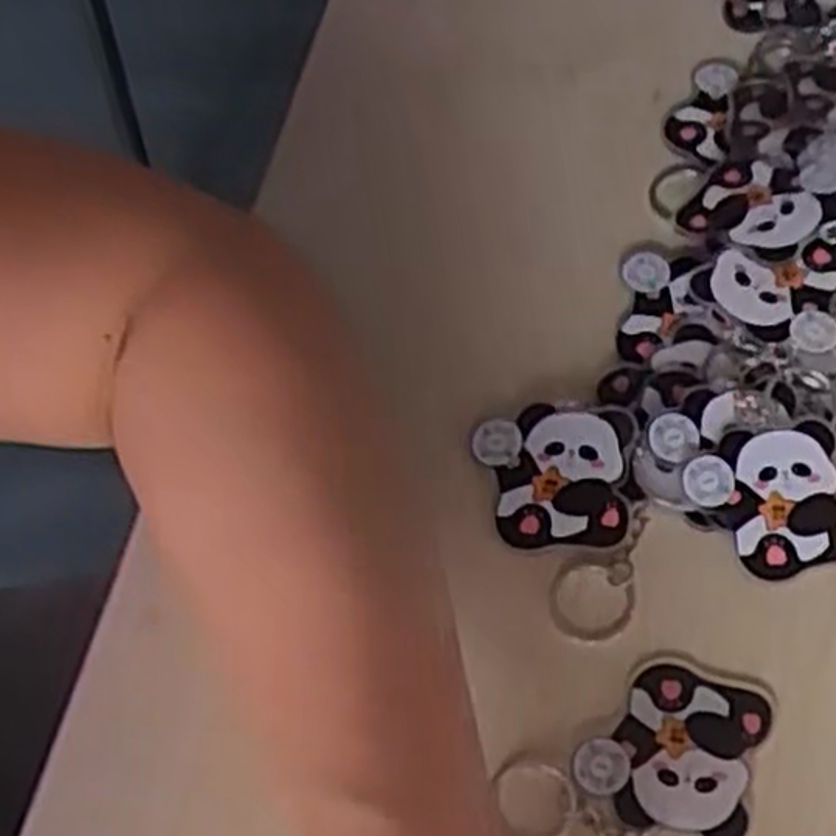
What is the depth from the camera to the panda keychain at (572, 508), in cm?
34.7
